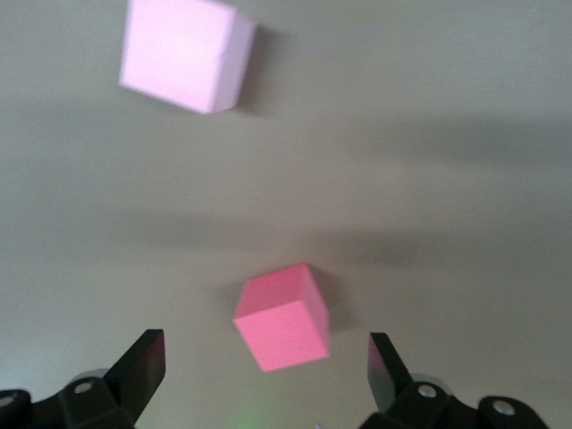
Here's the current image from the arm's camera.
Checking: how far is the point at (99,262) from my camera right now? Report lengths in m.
0.344m
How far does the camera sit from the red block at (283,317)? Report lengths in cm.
27.5cm
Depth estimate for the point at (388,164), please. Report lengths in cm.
27.8cm
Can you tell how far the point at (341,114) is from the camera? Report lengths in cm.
26.7cm
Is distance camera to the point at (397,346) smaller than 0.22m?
no
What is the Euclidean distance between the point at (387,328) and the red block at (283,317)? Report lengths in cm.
12.3cm
